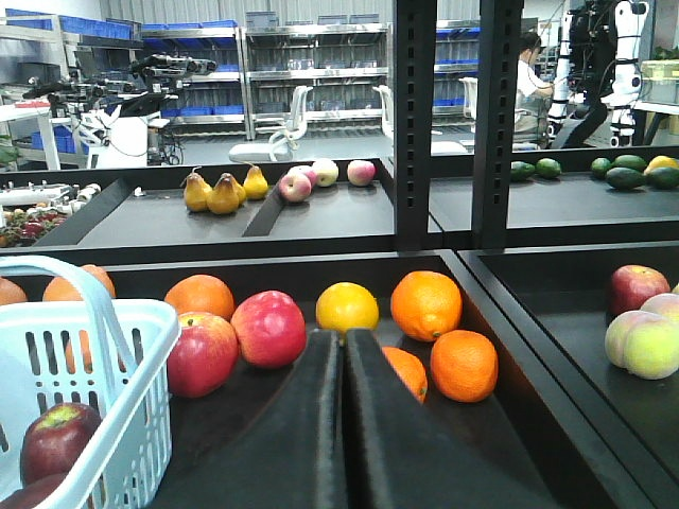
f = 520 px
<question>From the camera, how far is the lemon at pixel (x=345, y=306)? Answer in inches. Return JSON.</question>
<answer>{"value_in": 25.8}</answer>
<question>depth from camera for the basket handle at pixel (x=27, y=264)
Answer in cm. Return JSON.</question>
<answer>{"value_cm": 36.4}</answer>
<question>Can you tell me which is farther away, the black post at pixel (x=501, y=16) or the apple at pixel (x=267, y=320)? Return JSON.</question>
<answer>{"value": "black post"}</answer>
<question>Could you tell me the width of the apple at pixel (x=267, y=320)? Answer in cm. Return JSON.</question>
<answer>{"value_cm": 7.8}</answer>
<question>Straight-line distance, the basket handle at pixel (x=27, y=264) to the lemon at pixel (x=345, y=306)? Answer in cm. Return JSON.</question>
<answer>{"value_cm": 37.2}</answer>
